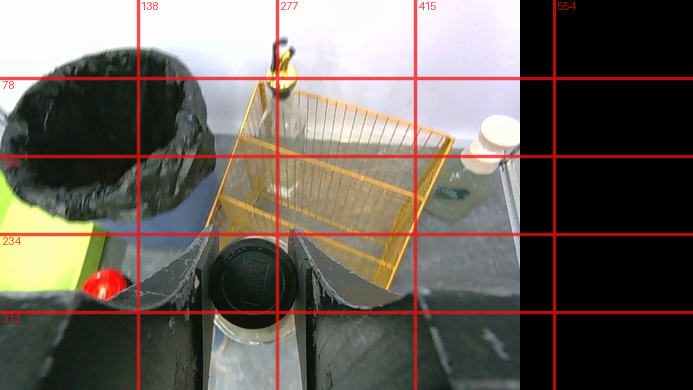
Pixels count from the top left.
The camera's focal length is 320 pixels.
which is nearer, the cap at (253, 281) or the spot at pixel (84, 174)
The cap at (253, 281).
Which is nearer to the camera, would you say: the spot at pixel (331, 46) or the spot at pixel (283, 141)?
The spot at pixel (283, 141).
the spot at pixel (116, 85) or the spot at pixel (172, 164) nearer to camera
The spot at pixel (172, 164).
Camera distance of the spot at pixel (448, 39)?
Approximately 18.7 in.
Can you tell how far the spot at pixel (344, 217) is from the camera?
Approximately 22.9 in.
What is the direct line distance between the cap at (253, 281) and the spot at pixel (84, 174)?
Approximately 19.3 in.
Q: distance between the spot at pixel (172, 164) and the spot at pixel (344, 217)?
Approximately 13.9 in.
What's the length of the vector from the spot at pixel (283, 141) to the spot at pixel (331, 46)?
Approximately 8.3 in.
